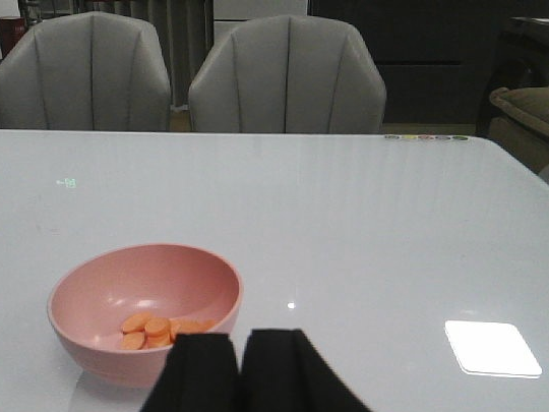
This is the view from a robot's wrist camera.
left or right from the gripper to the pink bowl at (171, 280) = Left
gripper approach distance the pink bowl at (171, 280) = 28 cm
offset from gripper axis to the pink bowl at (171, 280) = 5 cm left, 11 cm down
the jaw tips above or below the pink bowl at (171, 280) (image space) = Below
